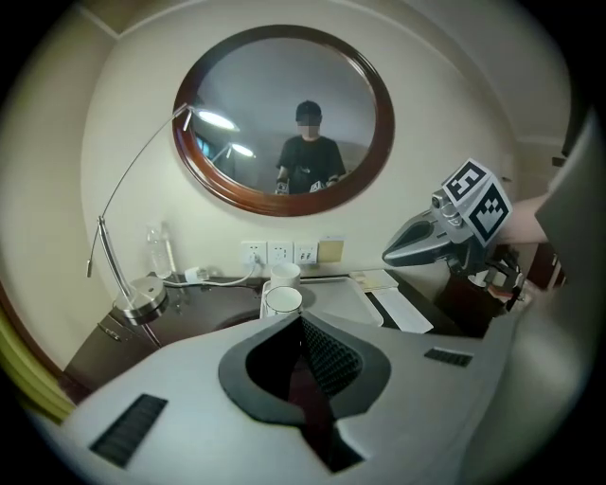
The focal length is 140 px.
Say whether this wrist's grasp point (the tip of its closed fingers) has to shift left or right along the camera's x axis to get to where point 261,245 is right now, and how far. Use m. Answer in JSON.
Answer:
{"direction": "left", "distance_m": 0.145}

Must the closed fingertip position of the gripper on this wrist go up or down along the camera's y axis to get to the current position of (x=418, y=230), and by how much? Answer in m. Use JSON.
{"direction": "up", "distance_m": 0.070}

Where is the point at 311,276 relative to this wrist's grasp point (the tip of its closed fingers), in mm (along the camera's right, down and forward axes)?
(38, 96, 467)

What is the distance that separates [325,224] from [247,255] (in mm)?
308

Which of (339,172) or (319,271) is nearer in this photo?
(339,172)

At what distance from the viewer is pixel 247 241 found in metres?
0.50

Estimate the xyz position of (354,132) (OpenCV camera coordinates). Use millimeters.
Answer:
(195, -384, 419)

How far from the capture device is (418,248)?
0.16 m

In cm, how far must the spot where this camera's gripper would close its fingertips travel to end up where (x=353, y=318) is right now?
32.4

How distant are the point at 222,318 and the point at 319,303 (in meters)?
0.28

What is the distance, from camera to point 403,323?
33.0 centimetres

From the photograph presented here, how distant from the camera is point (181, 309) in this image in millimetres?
328

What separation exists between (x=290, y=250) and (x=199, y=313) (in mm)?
360

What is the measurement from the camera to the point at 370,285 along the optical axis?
0.49 m

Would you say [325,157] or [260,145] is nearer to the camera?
[260,145]

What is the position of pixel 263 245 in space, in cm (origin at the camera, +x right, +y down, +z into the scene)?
(-13.0, 2.1, 50.5)

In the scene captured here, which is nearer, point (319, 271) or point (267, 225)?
point (267, 225)

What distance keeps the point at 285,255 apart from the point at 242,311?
243 mm

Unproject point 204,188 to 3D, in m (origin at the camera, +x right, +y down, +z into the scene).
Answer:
(-0.322, -0.174, 0.419)

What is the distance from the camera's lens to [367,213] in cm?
53.0

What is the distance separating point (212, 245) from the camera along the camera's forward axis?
48.3 cm

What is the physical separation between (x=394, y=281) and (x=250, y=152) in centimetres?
70.8

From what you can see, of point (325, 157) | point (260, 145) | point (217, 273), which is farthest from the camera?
point (217, 273)

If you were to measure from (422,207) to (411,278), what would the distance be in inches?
16.18

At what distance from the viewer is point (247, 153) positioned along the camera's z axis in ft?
1.30

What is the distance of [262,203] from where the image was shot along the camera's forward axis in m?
0.44

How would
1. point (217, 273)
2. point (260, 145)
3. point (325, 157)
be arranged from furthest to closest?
point (217, 273) > point (325, 157) > point (260, 145)
